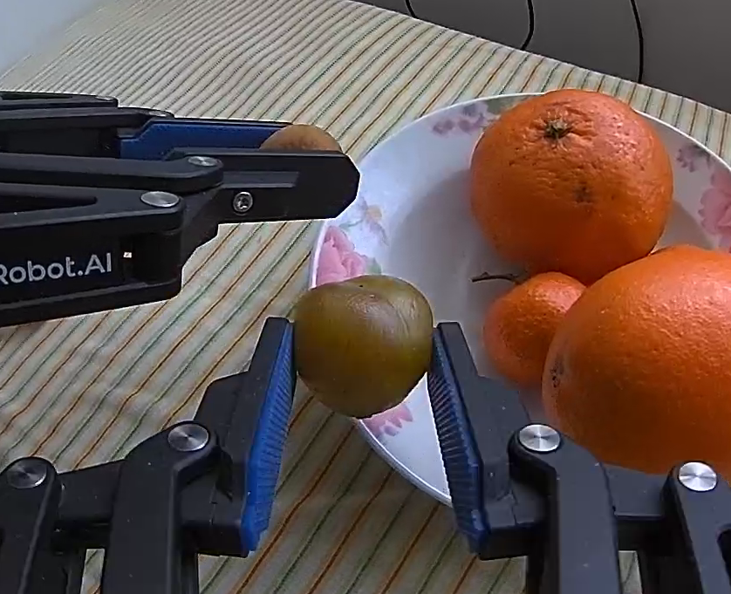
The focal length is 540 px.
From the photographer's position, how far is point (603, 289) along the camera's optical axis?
0.120 meters

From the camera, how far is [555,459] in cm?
7.5

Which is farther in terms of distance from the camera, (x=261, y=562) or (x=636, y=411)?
(x=261, y=562)

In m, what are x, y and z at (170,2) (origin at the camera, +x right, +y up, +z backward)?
(-0.165, 0.240, -0.376)

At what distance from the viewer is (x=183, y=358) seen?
19.8 centimetres

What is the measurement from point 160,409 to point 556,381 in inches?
5.41

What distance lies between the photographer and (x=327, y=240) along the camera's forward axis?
0.184 m

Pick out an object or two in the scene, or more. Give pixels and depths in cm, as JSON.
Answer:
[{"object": "green fruit", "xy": [364, 354], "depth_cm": 11.2}]

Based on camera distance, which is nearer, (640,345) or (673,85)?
(640,345)

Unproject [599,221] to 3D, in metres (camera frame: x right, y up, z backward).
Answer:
(0.073, 0.021, -0.154)

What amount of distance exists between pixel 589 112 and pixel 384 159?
0.268ft

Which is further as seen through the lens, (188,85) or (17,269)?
(188,85)

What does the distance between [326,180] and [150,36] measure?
11.74 inches

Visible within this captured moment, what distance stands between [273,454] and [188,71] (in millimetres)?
294

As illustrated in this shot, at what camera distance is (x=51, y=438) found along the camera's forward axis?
180 millimetres

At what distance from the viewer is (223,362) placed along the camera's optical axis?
7.76 inches

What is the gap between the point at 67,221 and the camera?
0.244 feet

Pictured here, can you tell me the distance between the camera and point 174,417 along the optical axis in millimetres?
184
